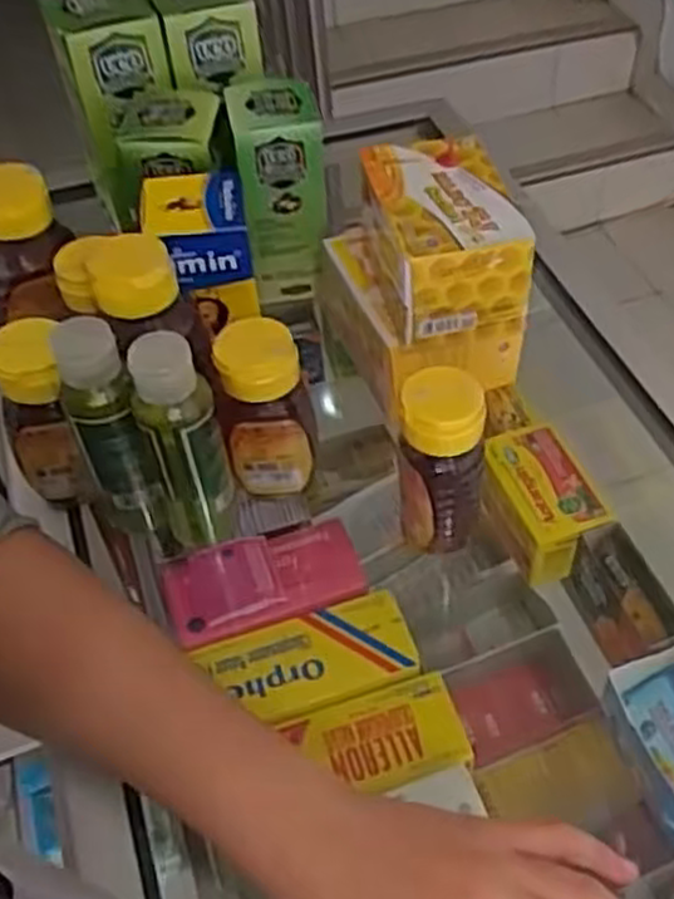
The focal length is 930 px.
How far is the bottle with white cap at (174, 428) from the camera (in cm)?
44.6
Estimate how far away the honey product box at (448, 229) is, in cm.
50.9
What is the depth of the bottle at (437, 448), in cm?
46.2
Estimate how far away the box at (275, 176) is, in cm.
58.8
